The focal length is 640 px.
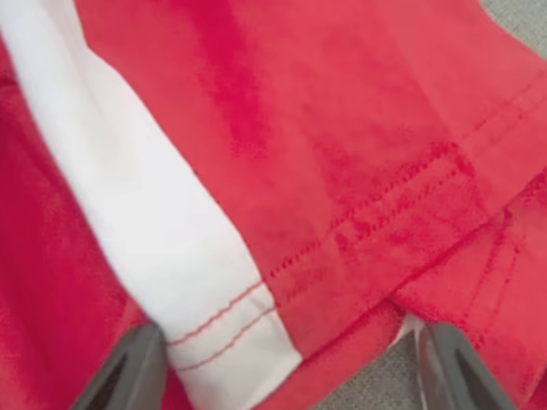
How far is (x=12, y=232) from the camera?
0.133 m

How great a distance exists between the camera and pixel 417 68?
14.8 cm

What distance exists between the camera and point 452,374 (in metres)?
0.088

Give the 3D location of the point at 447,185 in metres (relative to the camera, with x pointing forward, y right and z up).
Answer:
(0.138, 0.038, 0.004)

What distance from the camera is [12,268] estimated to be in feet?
0.420

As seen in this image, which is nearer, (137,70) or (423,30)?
(137,70)

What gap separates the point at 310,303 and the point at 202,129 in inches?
1.55

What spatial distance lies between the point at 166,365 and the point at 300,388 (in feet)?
0.086

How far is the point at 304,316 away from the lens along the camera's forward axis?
0.115 metres

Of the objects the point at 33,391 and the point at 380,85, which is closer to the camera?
the point at 33,391

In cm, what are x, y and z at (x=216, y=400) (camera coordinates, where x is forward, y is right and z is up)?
(10.6, -1.0, -3.3)

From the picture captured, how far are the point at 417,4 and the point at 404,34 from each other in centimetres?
1.5

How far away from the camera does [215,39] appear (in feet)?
0.468

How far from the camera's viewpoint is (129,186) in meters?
0.110

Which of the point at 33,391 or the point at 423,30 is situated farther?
the point at 423,30

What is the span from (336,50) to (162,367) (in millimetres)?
81

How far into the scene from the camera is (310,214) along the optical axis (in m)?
0.123

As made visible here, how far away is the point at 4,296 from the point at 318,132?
6.9 cm

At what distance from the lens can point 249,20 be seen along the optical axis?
145 millimetres

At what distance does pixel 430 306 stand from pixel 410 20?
0.072 m

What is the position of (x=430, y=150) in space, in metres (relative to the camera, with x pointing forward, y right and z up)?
(0.139, 0.034, 0.012)
